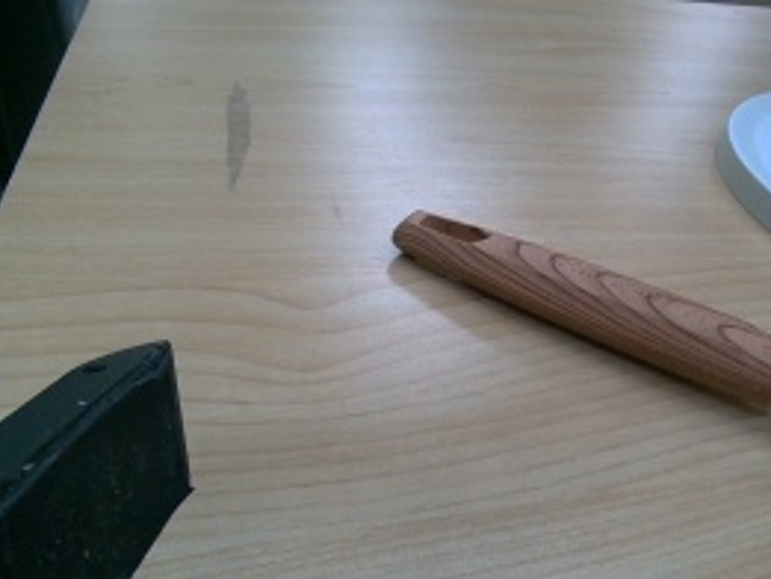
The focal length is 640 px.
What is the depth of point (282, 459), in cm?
14.5
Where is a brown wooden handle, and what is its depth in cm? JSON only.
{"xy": [618, 311], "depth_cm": 17.4}
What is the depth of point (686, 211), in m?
0.25
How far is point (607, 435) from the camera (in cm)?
16.2
